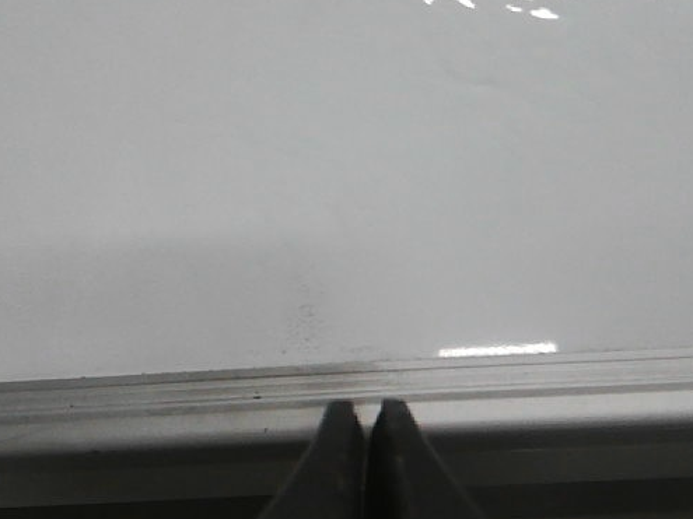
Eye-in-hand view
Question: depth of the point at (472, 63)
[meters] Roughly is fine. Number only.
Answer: 0.20

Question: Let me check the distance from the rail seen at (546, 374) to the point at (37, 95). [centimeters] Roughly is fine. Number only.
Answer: 16

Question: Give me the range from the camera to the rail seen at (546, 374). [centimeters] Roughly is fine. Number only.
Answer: 18

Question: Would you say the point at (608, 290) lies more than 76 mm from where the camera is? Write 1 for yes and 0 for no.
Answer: 1

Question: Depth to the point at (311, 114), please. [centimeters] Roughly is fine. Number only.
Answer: 20

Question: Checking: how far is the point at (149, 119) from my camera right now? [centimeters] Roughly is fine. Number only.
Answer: 20

